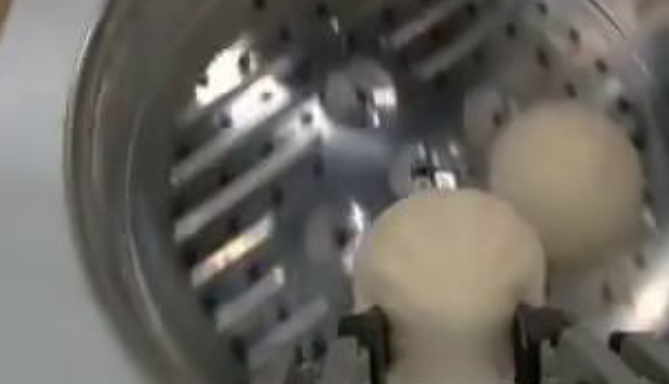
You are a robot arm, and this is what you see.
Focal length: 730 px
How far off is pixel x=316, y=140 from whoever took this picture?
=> About 14 in from the camera.
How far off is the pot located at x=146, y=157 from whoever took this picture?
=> About 13 in from the camera.
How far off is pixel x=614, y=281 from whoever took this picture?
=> About 13 in from the camera.
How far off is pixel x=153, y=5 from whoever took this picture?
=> About 12 in from the camera.
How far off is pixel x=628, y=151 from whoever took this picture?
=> About 12 in from the camera.
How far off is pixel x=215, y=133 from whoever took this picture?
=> About 14 in from the camera.
